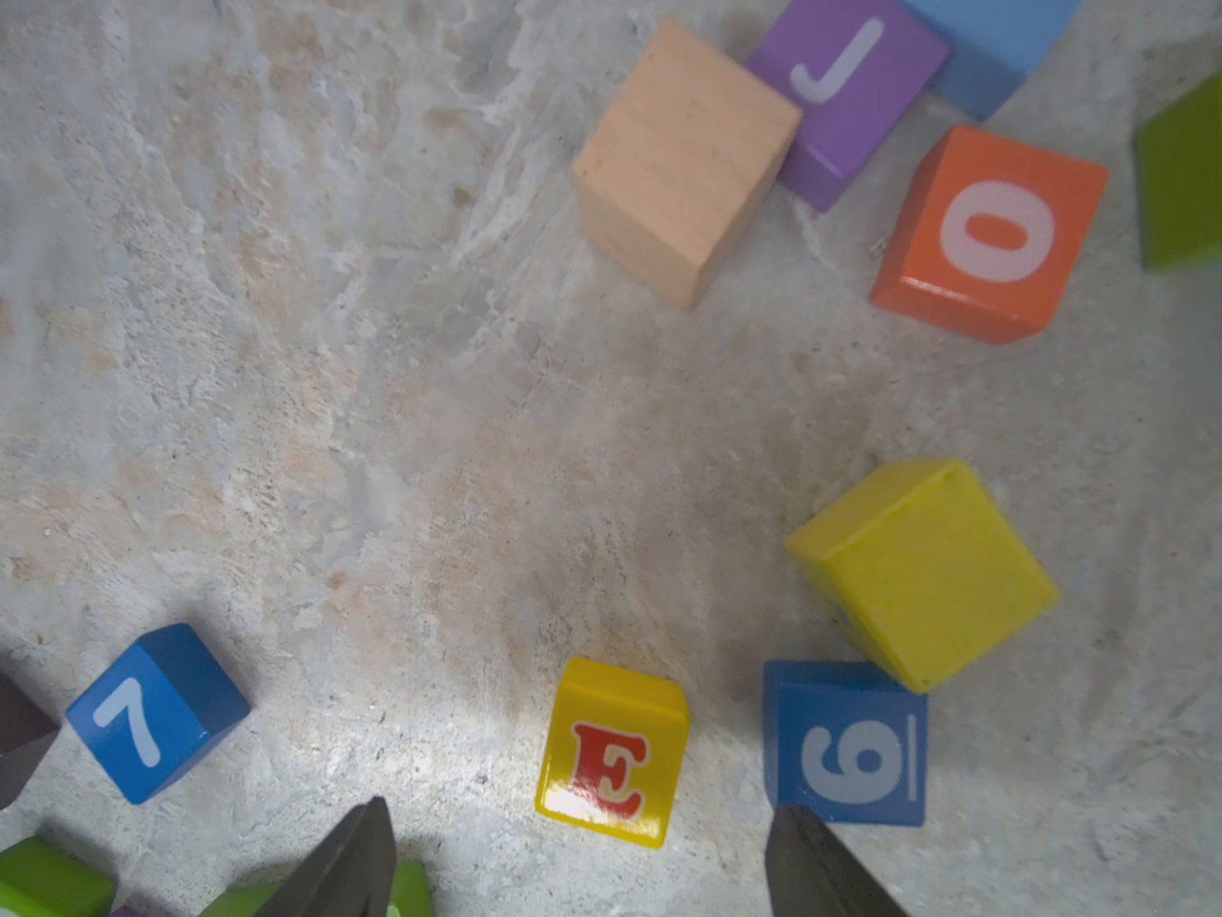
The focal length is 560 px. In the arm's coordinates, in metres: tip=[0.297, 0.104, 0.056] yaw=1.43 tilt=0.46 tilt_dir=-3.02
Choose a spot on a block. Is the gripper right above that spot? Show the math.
Block: at (1003, 203)
Going straight down, the gripper lands at: (594, 760)
Error right in the picture: about 0.078 m
Error up in the picture: about 0.106 m
Picture right, in the arm's axes = (cos(yaw), sin(yaw)) = (cos(1.43), sin(1.43)) = (0.140, 0.990)
Picture up, in the arm's axes = (-sin(yaw), cos(yaw)) = (-0.990, 0.140)
Move = error right * picture right + error up * picture up = 0.078 * (0.140, 0.990) + 0.106 * (-0.990, 0.140) = (-0.094, 0.092) m
Goal = tip + move = (0.297, 0.104) + (-0.094, 0.092) = (0.203, 0.196) m
Length of the move = sqrt((-0.094)^2 + 0.092^2) = 0.132 m
Lined up (within 0.02 m)? 0.132 >= 0.02, so no
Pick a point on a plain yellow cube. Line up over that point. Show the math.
Plain yellow cube: at (914, 552)
Going straight down, the gripper lands at: (594, 760)
Error right in the picture: about 0.059 m
Error up in the picture: about 0.044 m
Picture right, in the arm's axes = (cos(yaw), sin(yaw)) = (cos(1.43), sin(1.43)) = (0.140, 0.990)
Picture up, in the arm's axes = (-sin(yaw), cos(yaw)) = (-0.990, 0.140)
Move = error right * picture right + error up * picture up = 0.059 * (0.140, 0.990) + 0.044 * (-0.990, 0.140) = (-0.035, 0.065) m
Goal = tip + move = (0.297, 0.104) + (-0.035, 0.065) = (0.262, 0.169) m
Length of the move = sqrt((-0.035)^2 + 0.065^2) = 0.074 m
Already lined up (within 0.02 m)? 0.074 >= 0.02, so no
